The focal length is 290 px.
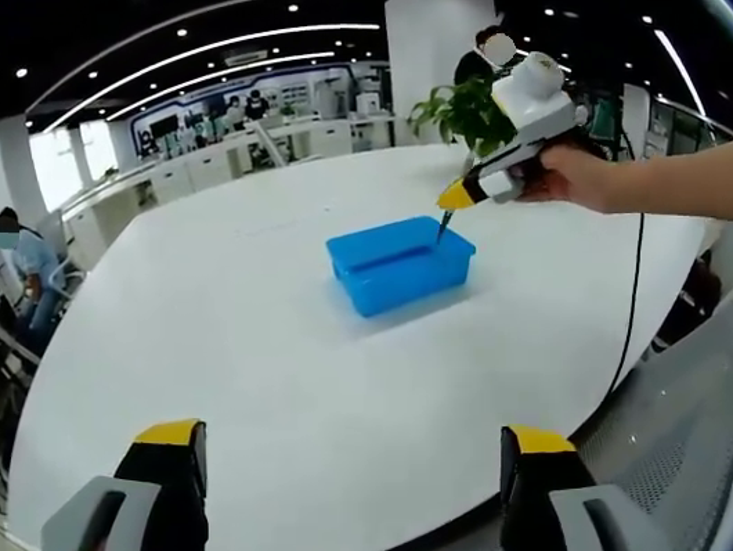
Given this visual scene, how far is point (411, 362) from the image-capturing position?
0.288 m

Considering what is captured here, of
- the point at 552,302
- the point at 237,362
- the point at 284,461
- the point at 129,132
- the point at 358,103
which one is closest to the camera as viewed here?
the point at 284,461

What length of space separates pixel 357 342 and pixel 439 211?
1.236 feet

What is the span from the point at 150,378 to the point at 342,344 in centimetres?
25.2

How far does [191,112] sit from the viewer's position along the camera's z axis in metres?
4.025

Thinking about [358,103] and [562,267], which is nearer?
[562,267]

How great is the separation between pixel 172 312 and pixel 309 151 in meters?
2.512

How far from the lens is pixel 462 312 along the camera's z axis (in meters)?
0.340

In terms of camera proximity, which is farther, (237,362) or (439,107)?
(439,107)

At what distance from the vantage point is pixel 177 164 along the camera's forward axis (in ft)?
6.788

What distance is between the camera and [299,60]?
13.710 ft

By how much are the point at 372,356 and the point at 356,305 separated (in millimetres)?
68

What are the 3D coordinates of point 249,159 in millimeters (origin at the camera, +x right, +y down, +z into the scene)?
(-1841, -1852, 4140)

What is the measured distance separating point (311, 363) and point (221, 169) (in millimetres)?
2550

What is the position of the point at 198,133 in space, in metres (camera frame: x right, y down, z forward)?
(-3.028, -2.616, 4.241)

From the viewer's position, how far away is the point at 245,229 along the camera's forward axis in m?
0.597

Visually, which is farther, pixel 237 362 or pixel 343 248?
pixel 343 248

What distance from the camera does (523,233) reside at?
49.2 centimetres

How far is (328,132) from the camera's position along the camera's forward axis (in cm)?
250.1

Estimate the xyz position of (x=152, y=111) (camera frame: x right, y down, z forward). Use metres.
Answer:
(-4.124, -3.259, 3.905)

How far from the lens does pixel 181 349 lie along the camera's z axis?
12.47 inches

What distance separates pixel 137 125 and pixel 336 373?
6.589 m

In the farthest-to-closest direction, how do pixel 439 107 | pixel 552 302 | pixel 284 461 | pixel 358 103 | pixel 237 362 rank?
pixel 358 103, pixel 439 107, pixel 552 302, pixel 237 362, pixel 284 461
